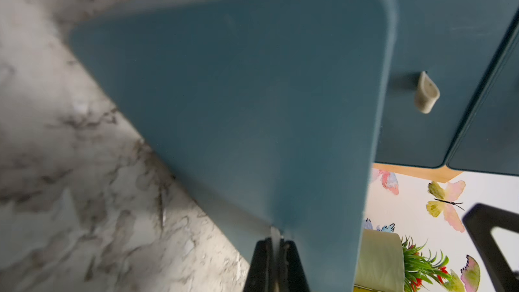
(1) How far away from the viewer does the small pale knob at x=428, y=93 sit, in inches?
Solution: Approx. 5.6 in.
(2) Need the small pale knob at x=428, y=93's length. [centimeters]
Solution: Approx. 2.2 cm.
